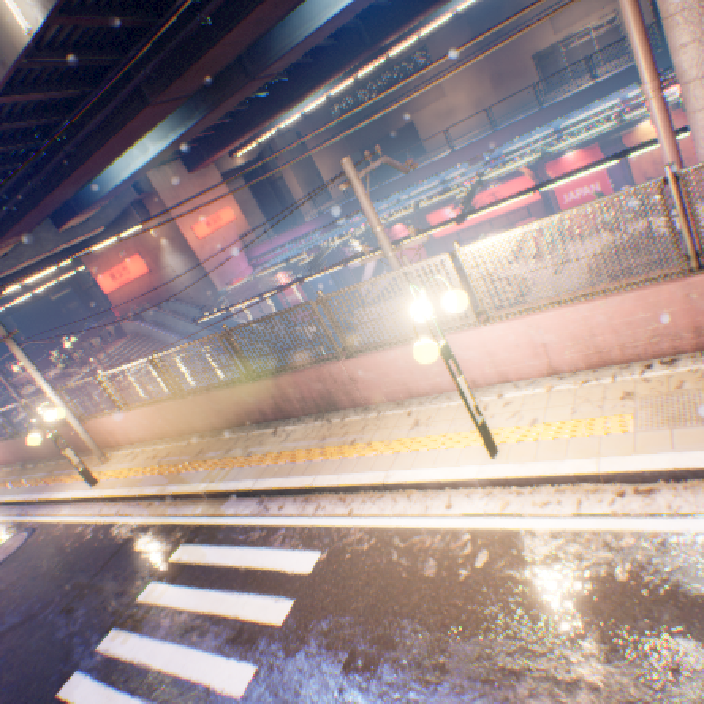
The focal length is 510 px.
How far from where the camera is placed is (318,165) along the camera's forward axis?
55.2 meters

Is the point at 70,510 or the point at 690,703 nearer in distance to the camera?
the point at 690,703

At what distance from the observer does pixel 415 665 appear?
4.78 meters

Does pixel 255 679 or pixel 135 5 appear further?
pixel 135 5

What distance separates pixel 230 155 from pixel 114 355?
18.6 metres

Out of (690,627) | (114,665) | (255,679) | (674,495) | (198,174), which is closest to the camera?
(690,627)

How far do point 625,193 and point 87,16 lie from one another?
12239mm

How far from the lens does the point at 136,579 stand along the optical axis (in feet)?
27.1

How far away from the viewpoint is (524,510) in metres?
5.77

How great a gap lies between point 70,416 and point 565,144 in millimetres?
17237

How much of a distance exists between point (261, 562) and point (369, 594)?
2037 mm

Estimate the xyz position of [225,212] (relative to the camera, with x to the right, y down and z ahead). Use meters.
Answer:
(-9.75, -10.63, 38.18)

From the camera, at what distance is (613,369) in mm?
6837

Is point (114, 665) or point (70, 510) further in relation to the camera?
point (70, 510)

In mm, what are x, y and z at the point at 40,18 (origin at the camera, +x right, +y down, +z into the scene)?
(-6665, -7118, 10455)

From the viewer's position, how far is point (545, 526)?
547 cm

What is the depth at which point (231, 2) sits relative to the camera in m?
12.1

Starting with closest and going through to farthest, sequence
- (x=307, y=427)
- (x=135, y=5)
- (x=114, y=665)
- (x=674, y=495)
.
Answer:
(x=674, y=495) → (x=114, y=665) → (x=307, y=427) → (x=135, y=5)

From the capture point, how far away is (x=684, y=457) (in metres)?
5.15

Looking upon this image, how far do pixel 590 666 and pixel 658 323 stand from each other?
13.3 ft

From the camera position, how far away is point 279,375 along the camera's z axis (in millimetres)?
9871

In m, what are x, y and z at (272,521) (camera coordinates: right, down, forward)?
(-1.26, 2.65, 7.90)

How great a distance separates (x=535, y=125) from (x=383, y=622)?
27.1 m
